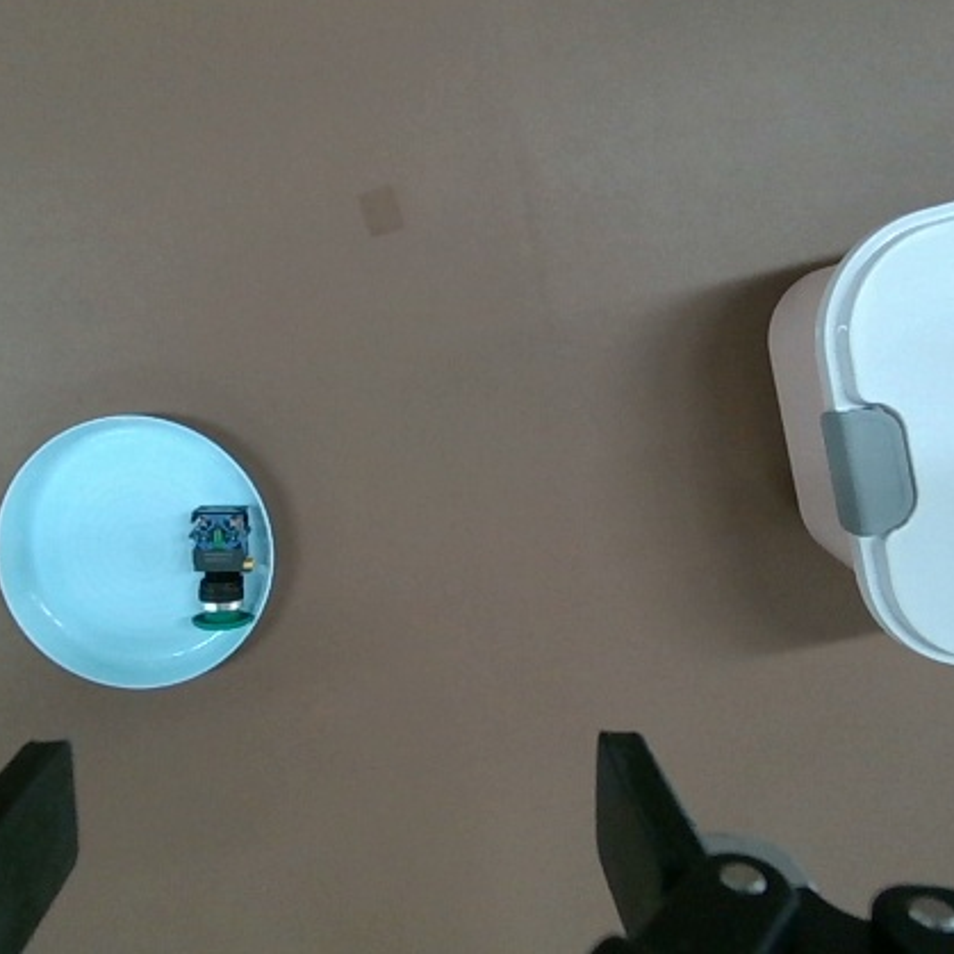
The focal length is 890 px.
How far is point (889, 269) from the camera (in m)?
0.428
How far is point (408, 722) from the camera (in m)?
0.611
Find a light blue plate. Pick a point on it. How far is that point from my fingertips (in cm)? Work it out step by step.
Where the fingertips would meet: pixel (341, 751), depth ≈ 16.4 cm
Light blue plate: pixel (94, 545), depth ≈ 59.8 cm
Forward = object depth - fingertip depth = 59.8 - 16.4 = 43.4 cm
Right of the fingertips ≈ -19.5 cm
Down from the fingertips ≈ 2.5 cm
Total distance = √(forward² + right² + down²) = √(43.4² + (-19.5)² + 2.5²) = 47.6 cm
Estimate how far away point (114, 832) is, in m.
0.622
